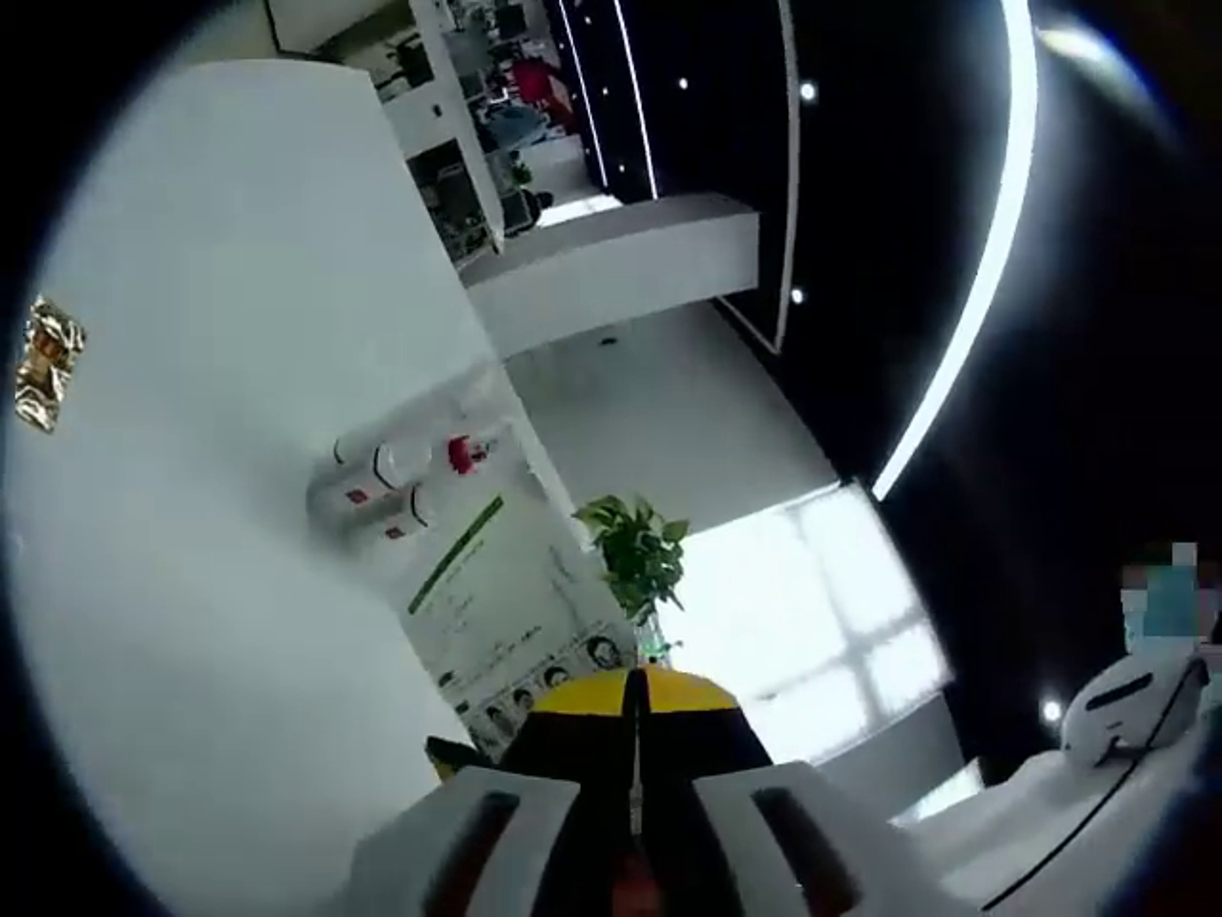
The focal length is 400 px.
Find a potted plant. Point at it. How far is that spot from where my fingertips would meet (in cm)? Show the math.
Where the fingertips would meet: at (620, 639), depth ≈ 12.4 cm
Potted plant: at (638, 545), depth ≈ 105.9 cm
Forward = object depth - fingertip depth = 105.9 - 12.4 = 93.5 cm
Right of the fingertips ≈ 2.8 cm
Down from the fingertips ≈ 11.2 cm
Distance = √(forward² + right² + down²) = √(93.5² + 2.8² + 11.2²) = 94.2 cm
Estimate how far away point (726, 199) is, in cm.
250.3
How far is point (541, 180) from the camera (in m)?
4.494
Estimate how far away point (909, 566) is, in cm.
228.2
